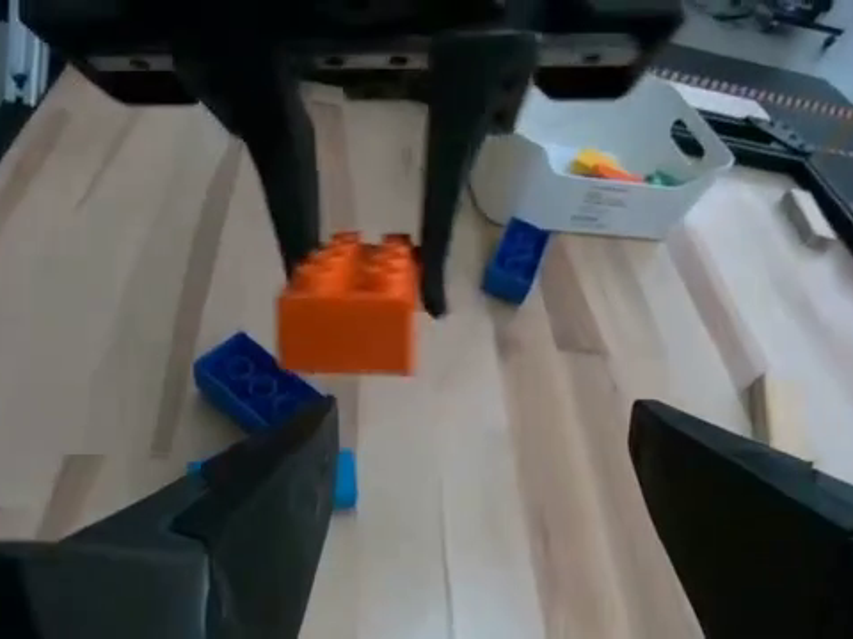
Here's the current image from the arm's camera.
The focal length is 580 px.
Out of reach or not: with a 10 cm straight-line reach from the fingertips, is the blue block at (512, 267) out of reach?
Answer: Yes.
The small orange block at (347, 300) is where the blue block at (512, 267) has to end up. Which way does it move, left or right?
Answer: Left.
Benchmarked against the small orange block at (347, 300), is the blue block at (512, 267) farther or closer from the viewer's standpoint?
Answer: Farther.
